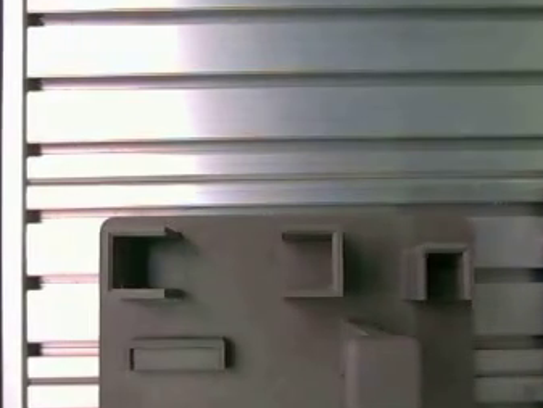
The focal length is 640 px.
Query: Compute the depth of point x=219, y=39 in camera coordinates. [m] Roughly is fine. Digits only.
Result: 0.40
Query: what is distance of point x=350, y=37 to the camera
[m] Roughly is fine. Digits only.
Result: 0.39
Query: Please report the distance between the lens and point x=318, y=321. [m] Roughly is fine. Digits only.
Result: 0.37
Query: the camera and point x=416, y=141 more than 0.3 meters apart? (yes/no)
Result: Yes
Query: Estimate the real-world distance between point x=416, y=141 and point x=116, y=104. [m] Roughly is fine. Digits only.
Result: 0.18
